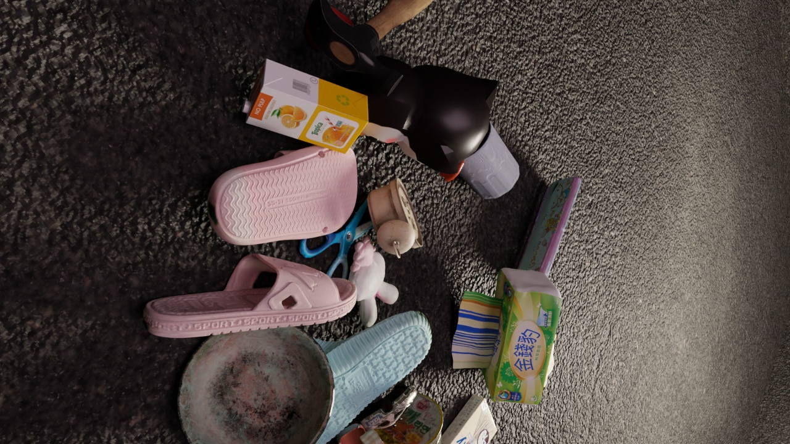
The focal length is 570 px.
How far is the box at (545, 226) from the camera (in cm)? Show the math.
Edges: (566, 178), (533, 270)
Real size ≈ 17.6 cm
Apparent size = √((566 - 533)² + (270 - 178)²) = 98 px
Distance = focal length · real size / apparent size = 570 · 17.6 / 98 = 102.4 cm
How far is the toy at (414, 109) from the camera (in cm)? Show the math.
Edges: (334, 80), (490, 121)
Real size ≈ 19.8 cm
Apparent size = √((490 - 334)² + (121 - 80)²) = 161 px
Distance = focal length · real size / apparent size = 570 · 19.8 / 161 = 70.1 cm
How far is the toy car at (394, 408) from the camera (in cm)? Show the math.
Edges: (362, 427), (416, 388)
Real size ≈ 8.7 cm
Apparent size = √((416 - 362)² + (427 - 388)²) = 67 px
Distance = focal length · real size / apparent size = 570 · 8.7 / 67 = 74.0 cm
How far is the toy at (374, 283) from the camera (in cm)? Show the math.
Edges: (355, 244), (376, 319)
Real size ≈ 10.1 cm
Apparent size = √((376 - 355)² + (319 - 244)²) = 78 px
Distance = focal length · real size / apparent size = 570 · 10.1 / 78 = 73.8 cm
